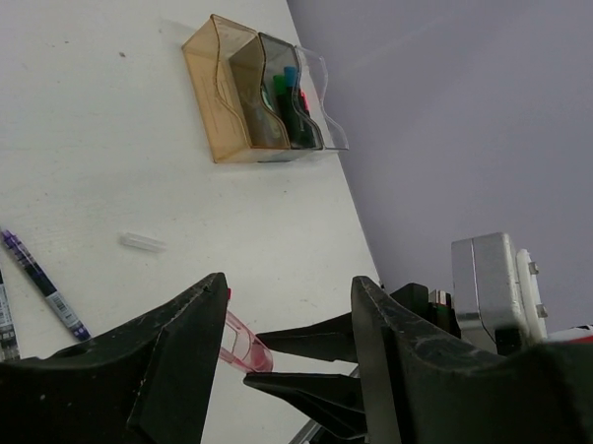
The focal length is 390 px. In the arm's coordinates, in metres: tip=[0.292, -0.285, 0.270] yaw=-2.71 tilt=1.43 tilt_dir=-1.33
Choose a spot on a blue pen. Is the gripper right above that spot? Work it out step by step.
Blue pen: pixel (60, 307)
Where the gripper would land: (34, 349)
Gap right in the picture ~ 0.006 m
Gap up in the picture ~ 0.032 m
Picture right, in the arm's axes = (cos(yaw), sin(yaw)) = (cos(-2.71), sin(-2.71)) = (-0.908, -0.418)
Picture up, in the arm's axes = (-sin(yaw), cos(yaw)) = (0.418, -0.908)
Move = gap right * picture right + gap up * picture up = 0.006 * (-0.908, -0.418) + 0.032 * (0.418, -0.908) = (0.008, -0.032) m
Target = tip + move = (0.292, -0.285) + (0.008, -0.032) = (0.300, -0.317) m
Distance to move = sqrt(0.008**2 + (-0.032)**2) = 0.033 m
Lined up (within 0.02 m)? 0.033 >= 0.02, so no
